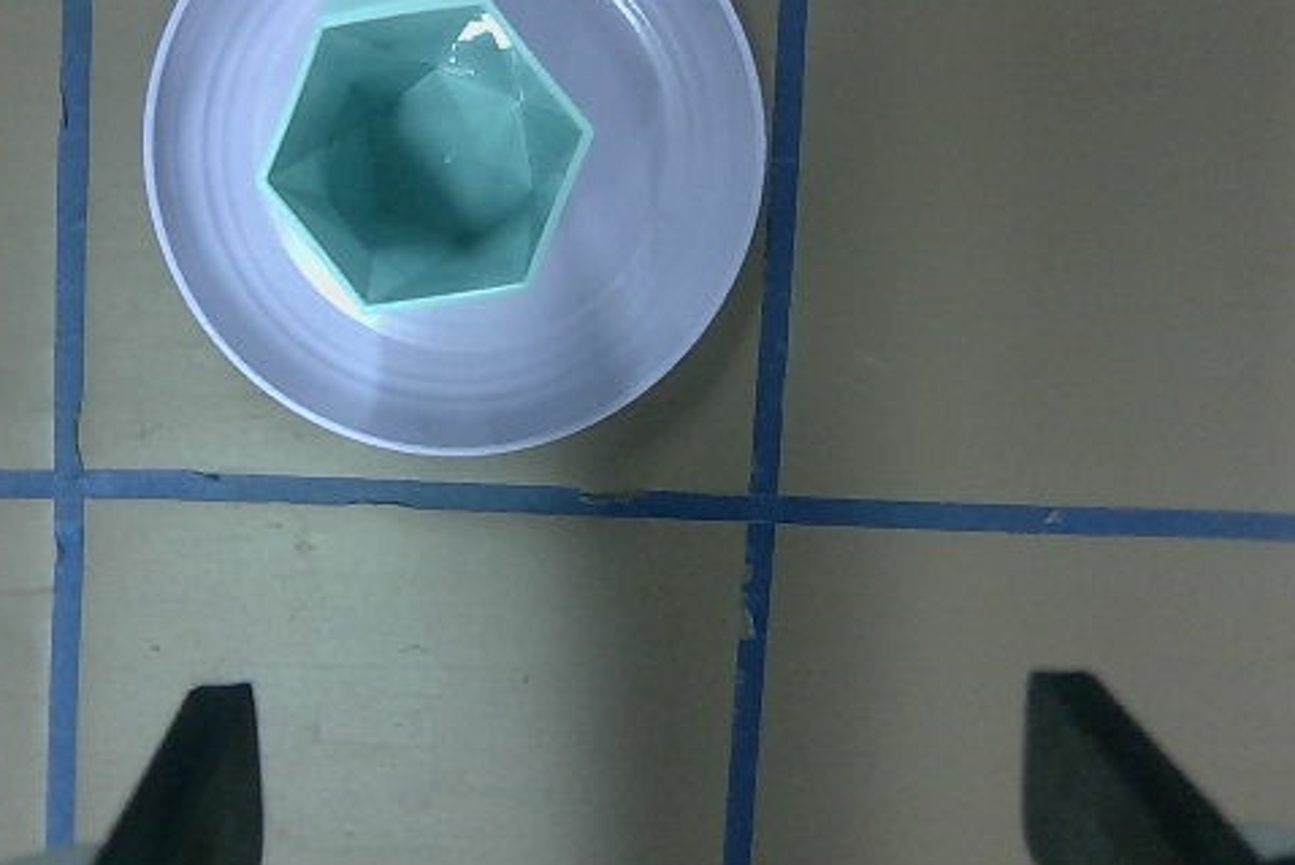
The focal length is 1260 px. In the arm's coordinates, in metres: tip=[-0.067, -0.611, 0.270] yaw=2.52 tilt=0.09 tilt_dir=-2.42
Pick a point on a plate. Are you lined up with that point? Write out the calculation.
Plate: pixel (640, 307)
Going straight down, the gripper lands at: (564, 408)
Error right in the image: about 0.027 m
Error up in the image: about 0.033 m
Image right, in the arm's axes = (cos(yaw), sin(yaw)) = (cos(2.52), sin(2.52)) = (-0.813, 0.582)
Image up, in the arm's axes = (-sin(yaw), cos(yaw)) = (-0.582, -0.813)
Move = error right * image right + error up * image up = 0.027 * (-0.813, 0.582) + 0.033 * (-0.582, -0.813) = (-0.041, -0.011) m
New position = tip + move = (-0.067, -0.611) + (-0.041, -0.011) = (-0.108, -0.622) m
Length of the move = sqrt((-0.041)^2 + (-0.011)^2) = 0.042 m
Lined up (within 0.02 m)? 0.042 >= 0.02, so no
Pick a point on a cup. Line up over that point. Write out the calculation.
Cup: pixel (421, 169)
Going straight down, the gripper lands at: (564, 408)
Error right in the image: about -0.047 m
Error up in the image: about 0.081 m
Image right, in the arm's axes = (cos(yaw), sin(yaw)) = (cos(2.52), sin(2.52)) = (-0.813, 0.582)
Image up, in the arm's axes = (-sin(yaw), cos(yaw)) = (-0.582, -0.813)
Move = error right * image right + error up * image up = -0.047 * (-0.813, 0.582) + 0.081 * (-0.582, -0.813) = (-0.009, -0.093) m
New position = tip + move = (-0.067, -0.611) + (-0.009, -0.093) = (-0.076, -0.704) m
Length of the move = sqrt((-0.009)^2 + (-0.093)^2) = 0.093 m
Already lined up (within 0.02 m)? 0.093 >= 0.02, so no
